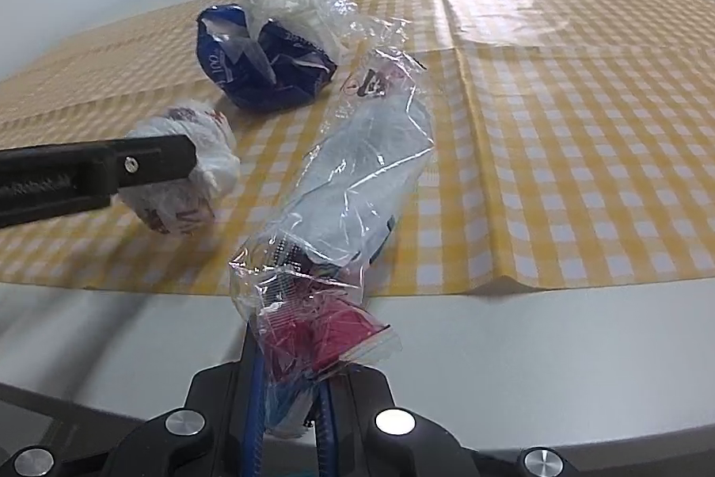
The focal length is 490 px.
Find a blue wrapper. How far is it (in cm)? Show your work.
Pixel: (278, 70)
Edges: (198, 28), (314, 98)
Size in the image = sqrt((314 - 198)^2 + (98 - 28)^2) = 135 px
Physical size: about 10.1 cm
Depth = focal length * physical size / size in the image = 490 * 10.1 / 135 = 36.7 cm
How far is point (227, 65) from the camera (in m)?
0.339
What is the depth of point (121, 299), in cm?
22.7
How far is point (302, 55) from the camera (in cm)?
34.3
